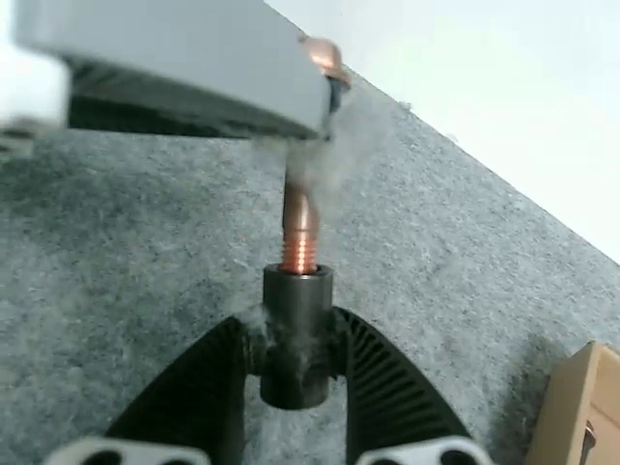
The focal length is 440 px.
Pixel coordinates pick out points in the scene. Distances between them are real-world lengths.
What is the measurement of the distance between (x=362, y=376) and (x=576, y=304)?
307mm

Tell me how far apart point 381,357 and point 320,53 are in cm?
7.3

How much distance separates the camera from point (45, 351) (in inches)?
7.16

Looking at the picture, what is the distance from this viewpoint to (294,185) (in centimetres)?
11.6

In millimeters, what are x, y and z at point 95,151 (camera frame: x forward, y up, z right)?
(272, 51, -141)

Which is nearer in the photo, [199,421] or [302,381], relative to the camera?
[199,421]

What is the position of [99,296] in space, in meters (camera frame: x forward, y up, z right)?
(0.207, -0.030, -0.105)

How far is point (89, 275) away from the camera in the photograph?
213 mm

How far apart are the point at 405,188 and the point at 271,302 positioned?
0.908ft

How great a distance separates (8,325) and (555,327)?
0.326 m

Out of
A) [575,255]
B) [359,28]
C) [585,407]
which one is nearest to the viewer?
[585,407]

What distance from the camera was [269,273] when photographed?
0.114 meters

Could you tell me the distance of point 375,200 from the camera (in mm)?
343

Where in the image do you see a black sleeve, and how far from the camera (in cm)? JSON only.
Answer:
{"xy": [297, 321], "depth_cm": 11.0}

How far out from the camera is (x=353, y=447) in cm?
8.3

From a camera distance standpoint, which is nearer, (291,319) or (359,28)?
(291,319)

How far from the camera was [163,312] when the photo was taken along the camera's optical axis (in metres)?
0.213

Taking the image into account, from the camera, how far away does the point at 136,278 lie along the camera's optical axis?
0.723ft
